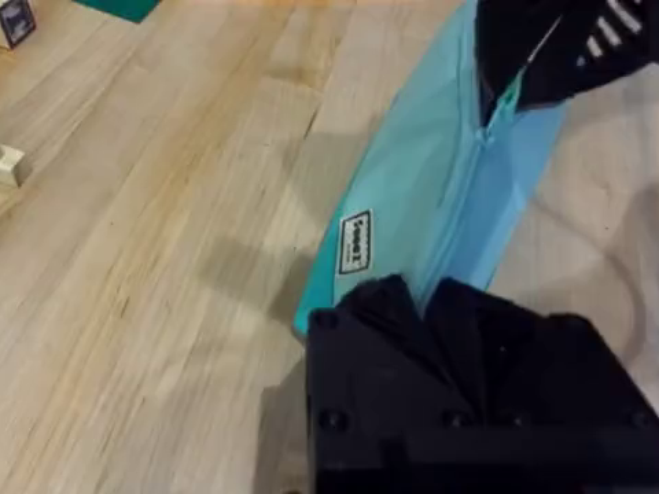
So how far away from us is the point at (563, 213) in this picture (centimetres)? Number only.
34.0
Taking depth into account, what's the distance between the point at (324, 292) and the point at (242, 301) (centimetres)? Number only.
4.8
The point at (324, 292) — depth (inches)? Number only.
9.7
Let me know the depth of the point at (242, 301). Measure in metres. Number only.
0.264
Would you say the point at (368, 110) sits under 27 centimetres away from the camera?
no
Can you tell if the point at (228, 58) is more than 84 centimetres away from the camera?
no
